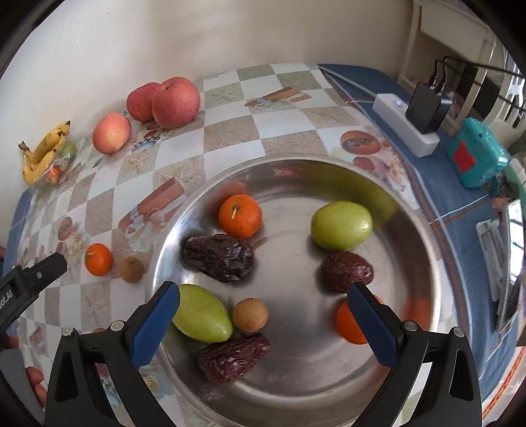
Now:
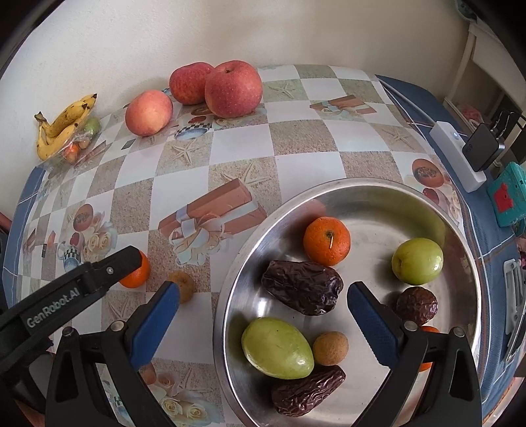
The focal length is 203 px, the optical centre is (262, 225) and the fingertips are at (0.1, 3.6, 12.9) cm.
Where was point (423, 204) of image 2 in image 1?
[345, 170]
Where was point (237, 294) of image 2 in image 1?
[163, 267]
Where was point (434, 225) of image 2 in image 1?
[366, 191]
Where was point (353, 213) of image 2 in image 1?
[272, 190]
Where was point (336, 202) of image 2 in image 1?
[249, 181]
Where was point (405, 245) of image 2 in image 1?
[319, 211]
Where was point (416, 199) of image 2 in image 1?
[335, 166]
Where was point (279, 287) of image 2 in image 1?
[196, 258]
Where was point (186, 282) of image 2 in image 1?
[133, 264]
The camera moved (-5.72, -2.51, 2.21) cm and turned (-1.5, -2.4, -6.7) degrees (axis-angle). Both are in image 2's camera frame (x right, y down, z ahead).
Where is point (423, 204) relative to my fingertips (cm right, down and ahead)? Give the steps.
Match in image 1: (345, 170)
Lens distortion: too large to triangulate
Depth ≈ 13.1 cm
Right of the camera ≈ 13.7 cm
Down from the camera ≈ -1.8 cm
From the fingertips = (right, down, depth) − fingertips = (13.7, -1.8, 13.1) − (0.1, 3.6, 12.9) = (13.6, -5.4, 0.2) cm
Would the fingertips close on that exact spot? no
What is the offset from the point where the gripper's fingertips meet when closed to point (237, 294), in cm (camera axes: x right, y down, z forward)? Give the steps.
Match in image 1: (163, 267)
Lens distortion: too large to triangulate
Depth ≈ 12.2 cm
Right of the camera ≈ -1.6 cm
Down from the camera ≈ 4.3 cm
From the fingertips = (right, down, depth) − fingertips = (-1.6, 4.3, 12.2) − (0.1, 3.6, 12.9) = (-1.7, 0.7, -0.7) cm
Would the fingertips close on that exact spot? yes
